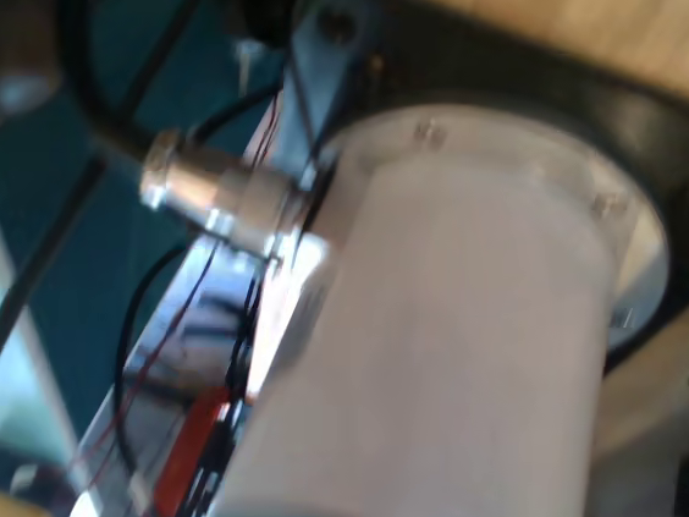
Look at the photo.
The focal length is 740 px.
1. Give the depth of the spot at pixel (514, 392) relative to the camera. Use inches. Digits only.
6.5
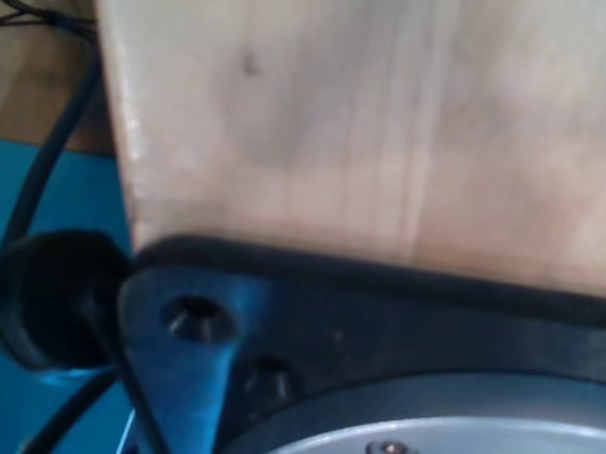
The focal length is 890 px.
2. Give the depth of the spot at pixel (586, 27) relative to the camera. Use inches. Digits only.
3.9
